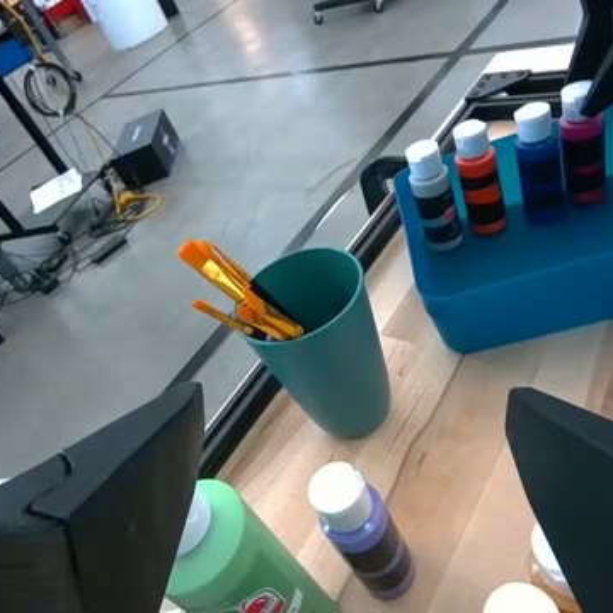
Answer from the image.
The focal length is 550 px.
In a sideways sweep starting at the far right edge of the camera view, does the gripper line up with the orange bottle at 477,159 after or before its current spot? before
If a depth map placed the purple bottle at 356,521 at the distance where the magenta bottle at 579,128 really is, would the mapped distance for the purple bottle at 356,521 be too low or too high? too high
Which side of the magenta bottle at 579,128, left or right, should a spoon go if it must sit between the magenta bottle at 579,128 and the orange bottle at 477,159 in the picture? left
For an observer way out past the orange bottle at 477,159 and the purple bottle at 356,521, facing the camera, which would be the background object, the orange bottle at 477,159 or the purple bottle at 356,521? the purple bottle
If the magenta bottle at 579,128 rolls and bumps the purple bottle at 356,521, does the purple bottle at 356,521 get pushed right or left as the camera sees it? left
